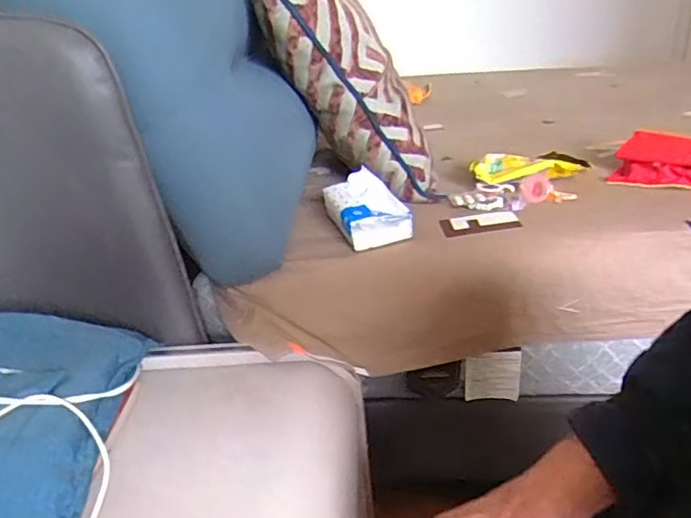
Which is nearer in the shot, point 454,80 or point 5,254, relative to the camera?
point 5,254

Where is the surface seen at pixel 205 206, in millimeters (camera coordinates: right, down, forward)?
(-221, -83, 910)

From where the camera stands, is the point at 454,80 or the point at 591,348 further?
the point at 454,80

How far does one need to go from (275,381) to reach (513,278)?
347mm

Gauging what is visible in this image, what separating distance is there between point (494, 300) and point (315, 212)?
1.021ft

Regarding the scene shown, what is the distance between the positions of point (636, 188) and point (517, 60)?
1.297 m

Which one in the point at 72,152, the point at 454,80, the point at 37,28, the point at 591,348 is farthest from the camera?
the point at 454,80

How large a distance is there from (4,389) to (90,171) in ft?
0.867

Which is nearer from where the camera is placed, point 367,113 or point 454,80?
point 367,113

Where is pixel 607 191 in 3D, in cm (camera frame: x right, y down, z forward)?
(41.7, -10.8, 91.5)

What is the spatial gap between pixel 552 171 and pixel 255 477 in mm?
653

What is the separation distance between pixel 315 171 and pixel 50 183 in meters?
0.539

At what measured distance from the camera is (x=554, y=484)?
386mm

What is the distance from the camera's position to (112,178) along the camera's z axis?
66.1cm

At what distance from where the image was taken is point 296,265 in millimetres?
796

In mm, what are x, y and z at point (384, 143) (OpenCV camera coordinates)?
(60, -178, 886)

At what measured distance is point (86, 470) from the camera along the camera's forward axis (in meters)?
0.467

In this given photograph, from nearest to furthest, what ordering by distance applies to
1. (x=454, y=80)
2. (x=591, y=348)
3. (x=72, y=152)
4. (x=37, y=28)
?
(x=37, y=28)
(x=72, y=152)
(x=591, y=348)
(x=454, y=80)

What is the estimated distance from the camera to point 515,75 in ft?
6.236

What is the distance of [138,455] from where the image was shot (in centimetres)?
59.2

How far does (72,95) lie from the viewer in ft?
2.024

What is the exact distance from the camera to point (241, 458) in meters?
0.578

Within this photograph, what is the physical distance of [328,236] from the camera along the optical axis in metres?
0.848
